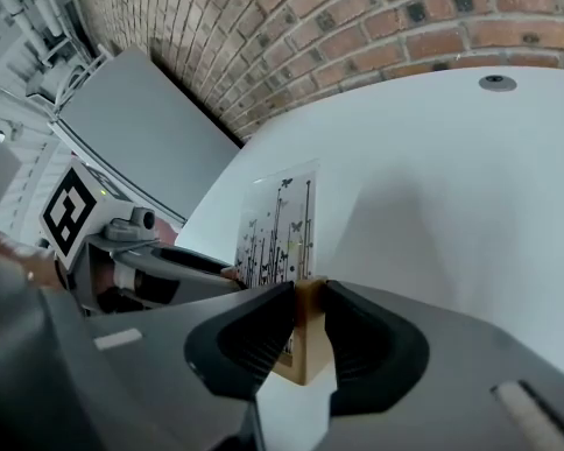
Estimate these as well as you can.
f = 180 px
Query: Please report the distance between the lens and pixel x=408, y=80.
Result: 20.8cm.
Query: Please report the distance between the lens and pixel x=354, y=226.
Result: 17.1cm.
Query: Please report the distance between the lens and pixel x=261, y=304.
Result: 8.7cm.
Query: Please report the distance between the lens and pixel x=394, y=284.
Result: 12.1cm.
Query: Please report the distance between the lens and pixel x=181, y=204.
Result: 84.7cm.
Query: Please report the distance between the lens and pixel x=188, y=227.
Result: 57.6cm.
